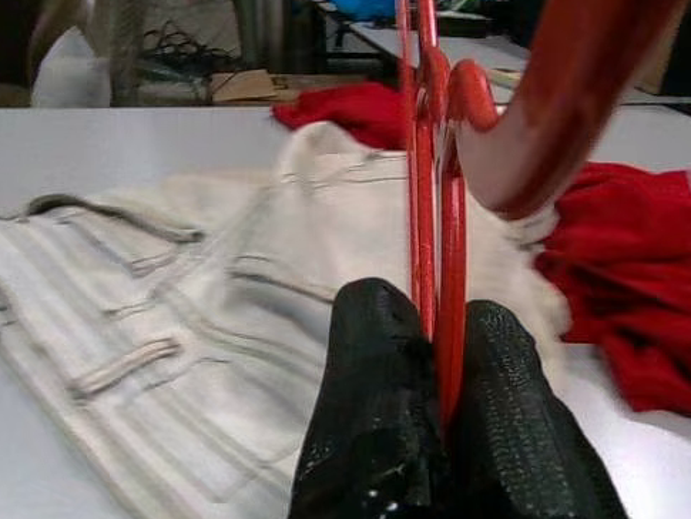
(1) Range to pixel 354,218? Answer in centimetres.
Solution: 30.6 centimetres
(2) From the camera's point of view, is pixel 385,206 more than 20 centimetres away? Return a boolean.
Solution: True
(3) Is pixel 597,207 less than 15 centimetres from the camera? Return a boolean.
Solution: False
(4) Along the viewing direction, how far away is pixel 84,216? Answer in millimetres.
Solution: 369 millimetres
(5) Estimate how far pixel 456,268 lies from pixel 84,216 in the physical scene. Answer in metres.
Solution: 0.345 metres
